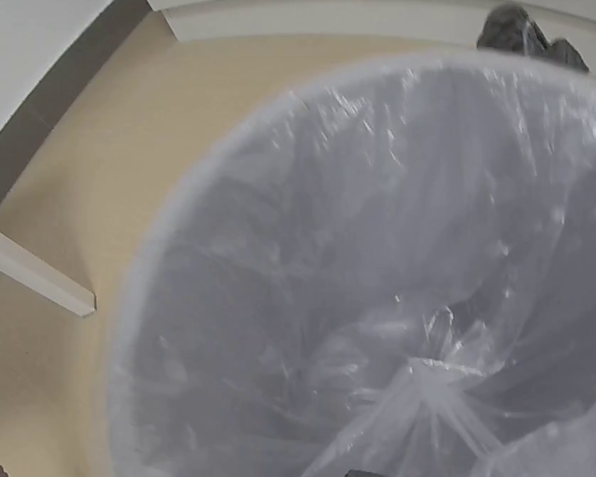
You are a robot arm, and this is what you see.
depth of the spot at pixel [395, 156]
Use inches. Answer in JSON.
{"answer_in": 6.9}
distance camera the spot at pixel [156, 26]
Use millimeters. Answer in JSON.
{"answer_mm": 781}
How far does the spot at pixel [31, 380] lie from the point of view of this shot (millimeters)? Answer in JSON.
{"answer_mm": 362}
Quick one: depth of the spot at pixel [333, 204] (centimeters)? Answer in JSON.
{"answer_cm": 17.8}
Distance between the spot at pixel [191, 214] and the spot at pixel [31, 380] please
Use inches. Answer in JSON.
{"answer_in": 16.5}
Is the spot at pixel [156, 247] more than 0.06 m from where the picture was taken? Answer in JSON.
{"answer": true}
